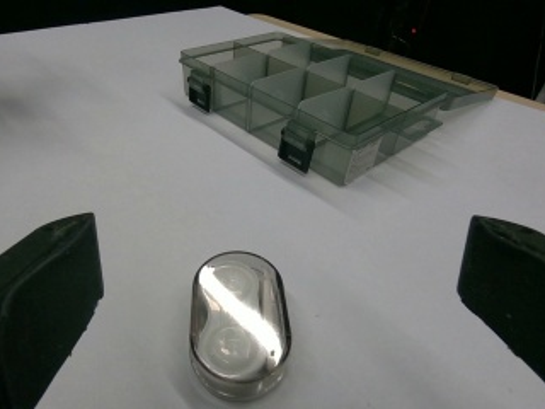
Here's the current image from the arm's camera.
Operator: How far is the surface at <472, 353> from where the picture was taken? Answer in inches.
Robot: 6.8
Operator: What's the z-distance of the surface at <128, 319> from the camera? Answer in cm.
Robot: 16.5
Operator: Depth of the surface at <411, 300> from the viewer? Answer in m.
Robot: 0.191
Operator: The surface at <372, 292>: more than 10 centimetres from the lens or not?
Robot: yep
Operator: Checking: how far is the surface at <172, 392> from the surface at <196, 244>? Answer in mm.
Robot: 81
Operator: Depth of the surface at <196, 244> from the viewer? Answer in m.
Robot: 0.205
